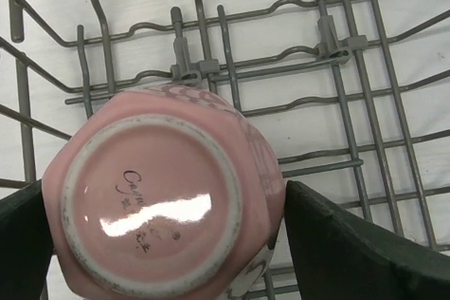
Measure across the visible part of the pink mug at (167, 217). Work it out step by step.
True span ≈ 6.9 cm
Edges: (43, 184), (274, 246)
Apparent span = √((274 - 43)² + (246 - 184)²) = 239 px
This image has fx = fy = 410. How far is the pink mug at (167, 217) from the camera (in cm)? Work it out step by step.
Distance = focal length · true span / apparent span = 410 · 6.9 / 239 = 11.8 cm
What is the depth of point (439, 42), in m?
0.229
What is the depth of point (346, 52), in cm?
22.6
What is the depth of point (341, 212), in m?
0.108
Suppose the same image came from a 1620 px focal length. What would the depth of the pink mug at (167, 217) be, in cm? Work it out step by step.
Distance = focal length · true span / apparent span = 1620 · 6.9 / 239 = 46.8 cm
